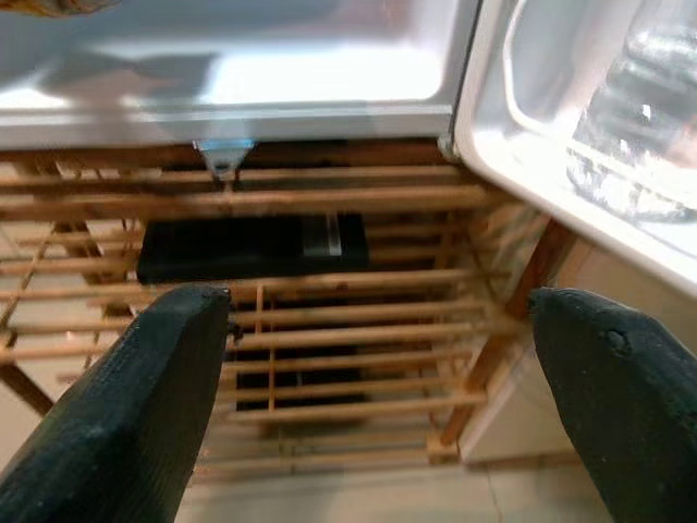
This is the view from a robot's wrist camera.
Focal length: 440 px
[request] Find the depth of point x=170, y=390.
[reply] around 6.6 centimetres
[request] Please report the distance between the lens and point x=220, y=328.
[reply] around 9.3 centimetres
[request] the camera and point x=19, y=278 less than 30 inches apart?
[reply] yes
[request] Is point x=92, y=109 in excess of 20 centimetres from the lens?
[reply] yes
